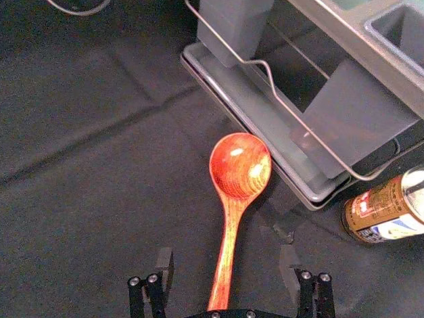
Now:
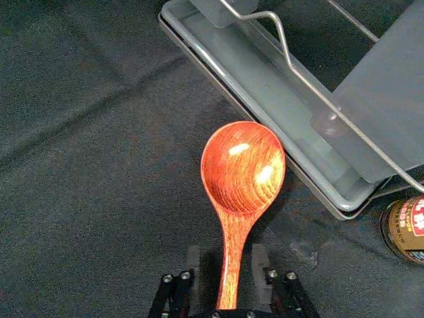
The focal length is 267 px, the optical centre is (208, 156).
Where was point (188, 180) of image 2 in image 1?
[198, 174]
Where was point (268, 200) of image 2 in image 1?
[258, 191]
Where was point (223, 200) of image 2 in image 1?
[225, 189]
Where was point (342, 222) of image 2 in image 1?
[312, 212]
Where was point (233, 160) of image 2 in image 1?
[233, 160]
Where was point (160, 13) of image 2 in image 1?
[182, 53]
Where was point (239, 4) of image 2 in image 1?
[241, 52]
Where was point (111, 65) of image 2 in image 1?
[144, 88]
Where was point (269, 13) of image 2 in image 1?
[263, 62]
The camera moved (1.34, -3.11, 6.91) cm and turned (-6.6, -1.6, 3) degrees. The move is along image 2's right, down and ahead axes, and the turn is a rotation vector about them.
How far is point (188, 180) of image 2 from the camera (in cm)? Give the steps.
Same point in image 1: (198, 174)
Lens distortion: small
Corrected for the turn = (198, 174) rotated by (6.6, 1.6, -3) degrees = (206, 144)
Parallax in y = 144 - 180 = -36 px
Pixels from centre = 144 - 156 = -12 px
Depth = (focal length × move down - pixels from centre × move ahead) / parallax = (267 × (-3.11) - (-12) × 6.91) / (-36) = (-830.37 - (-82.92)) / (-36) = -747.45 / (-36) = 20.8 cm
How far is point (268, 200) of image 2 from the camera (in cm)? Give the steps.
Same point in image 1: (258, 191)
Lens distortion: small
Corrected for the turn = (258, 191) rotated by (6.6, 1.6, -3) degrees = (266, 157)
Parallax in y = 157 - 200 = -43 px
Pixels from centre = 157 - 156 = 1 px
Depth = (focal length × move down - pixels from centre × move ahead) / parallax = (267 × (-3.11) - 1 × 6.91) / (-43) = (-830.37 - 6.91) / (-43) = -837.28 / (-43) = 19.5 cm
